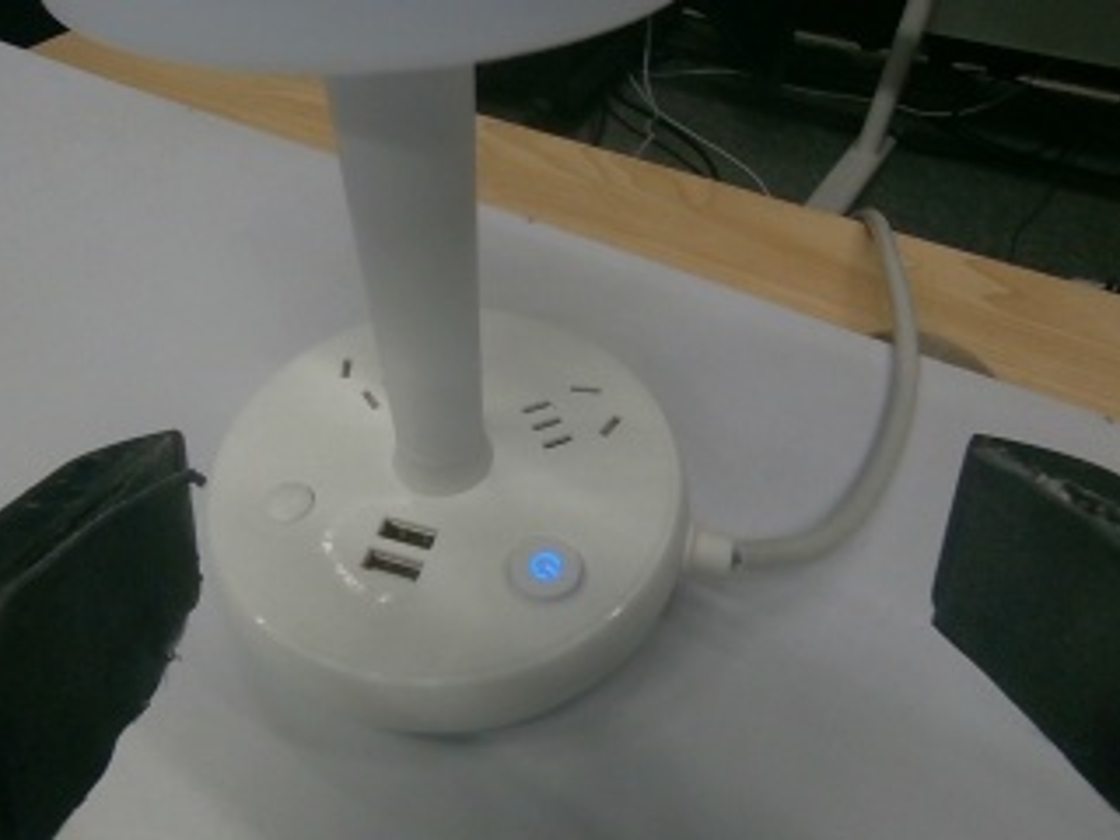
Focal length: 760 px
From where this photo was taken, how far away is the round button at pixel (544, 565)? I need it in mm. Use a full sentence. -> The round button at pixel (544, 565) appears at a camera distance of 164 mm.
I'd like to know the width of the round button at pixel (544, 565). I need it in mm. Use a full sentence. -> To fit around the round button at pixel (544, 565), the fingers should spread 16 mm.
